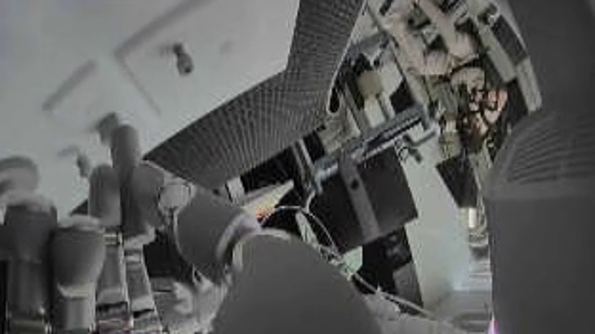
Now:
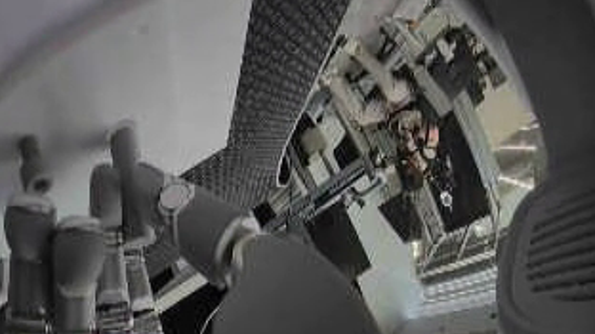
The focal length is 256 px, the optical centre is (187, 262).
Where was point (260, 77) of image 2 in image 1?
[310, 21]
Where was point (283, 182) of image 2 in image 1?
[333, 111]
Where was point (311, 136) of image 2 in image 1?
[368, 79]
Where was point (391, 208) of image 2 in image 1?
[448, 169]
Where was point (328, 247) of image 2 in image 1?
[378, 189]
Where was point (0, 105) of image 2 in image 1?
[166, 26]
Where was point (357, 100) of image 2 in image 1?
[419, 48]
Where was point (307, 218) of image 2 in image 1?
[359, 160]
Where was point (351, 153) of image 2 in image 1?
[407, 99]
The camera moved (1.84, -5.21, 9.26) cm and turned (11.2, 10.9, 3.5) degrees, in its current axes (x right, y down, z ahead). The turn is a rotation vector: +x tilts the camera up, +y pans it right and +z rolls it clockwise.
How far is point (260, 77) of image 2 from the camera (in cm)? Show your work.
Same point in image 1: (310, 21)
Lens distortion: too large to triangulate
Depth: about 17.0 cm
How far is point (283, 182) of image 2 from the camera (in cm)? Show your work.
Same point in image 1: (333, 111)
Lens distortion: too large to triangulate
Depth: about 46.2 cm
